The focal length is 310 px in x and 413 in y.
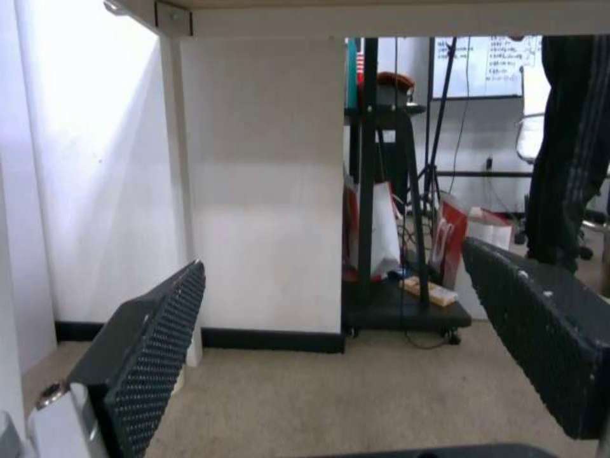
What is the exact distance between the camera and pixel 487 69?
7.958 ft

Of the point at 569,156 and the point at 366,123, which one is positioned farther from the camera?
the point at 569,156

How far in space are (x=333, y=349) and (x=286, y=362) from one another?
0.144 m

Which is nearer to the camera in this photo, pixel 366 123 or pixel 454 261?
pixel 366 123

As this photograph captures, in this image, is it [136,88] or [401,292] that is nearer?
[136,88]

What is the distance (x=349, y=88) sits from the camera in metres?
0.979

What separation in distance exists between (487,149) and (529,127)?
70.4 centimetres

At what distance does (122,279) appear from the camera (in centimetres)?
94.8

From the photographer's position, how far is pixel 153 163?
88.2cm

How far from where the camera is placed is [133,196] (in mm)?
901

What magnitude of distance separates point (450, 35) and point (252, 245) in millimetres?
636

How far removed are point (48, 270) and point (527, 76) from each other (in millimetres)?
2701

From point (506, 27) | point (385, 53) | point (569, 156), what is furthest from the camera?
point (385, 53)

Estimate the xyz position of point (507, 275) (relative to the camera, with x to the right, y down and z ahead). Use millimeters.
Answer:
(62, 9, 94)

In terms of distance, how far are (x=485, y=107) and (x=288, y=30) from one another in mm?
2617

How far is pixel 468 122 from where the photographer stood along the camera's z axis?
8.939ft

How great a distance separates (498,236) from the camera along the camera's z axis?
3.478 feet

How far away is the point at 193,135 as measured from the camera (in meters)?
0.862

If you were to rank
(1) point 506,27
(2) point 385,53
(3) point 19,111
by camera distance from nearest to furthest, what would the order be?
(1) point 506,27
(3) point 19,111
(2) point 385,53

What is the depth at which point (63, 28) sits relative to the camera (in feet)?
2.758

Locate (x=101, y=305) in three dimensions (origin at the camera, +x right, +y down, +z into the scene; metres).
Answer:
(-0.635, 0.159, 0.966)

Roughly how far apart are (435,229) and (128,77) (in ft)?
3.931

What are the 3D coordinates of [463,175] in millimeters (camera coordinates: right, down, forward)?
(1379, -400, 2681)
